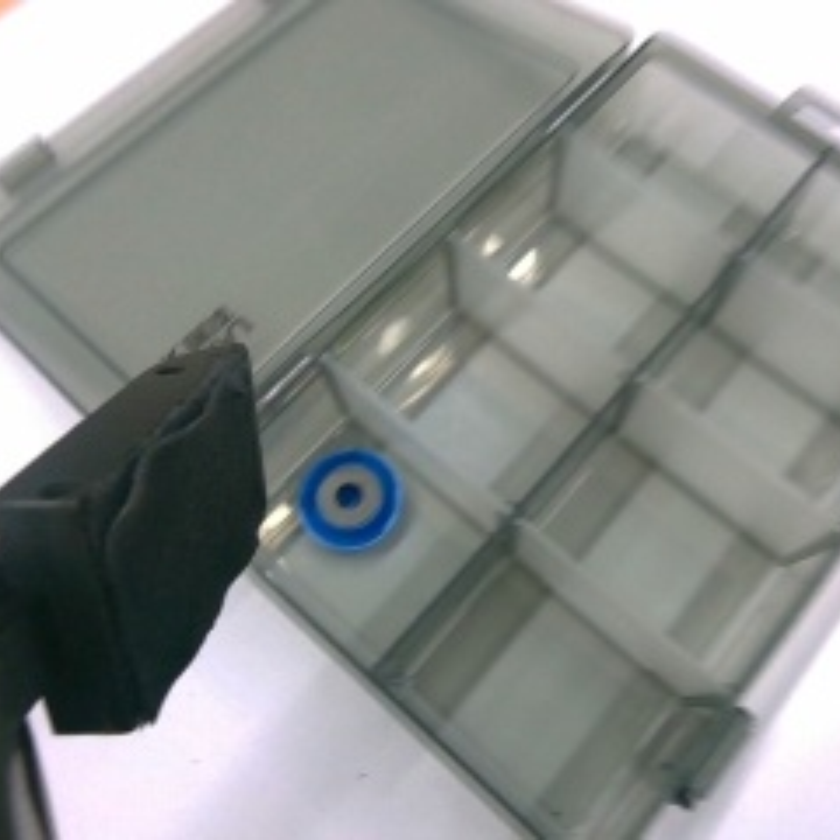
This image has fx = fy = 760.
[request] Any idea how wide the blue disc is?
[reply] 29 millimeters
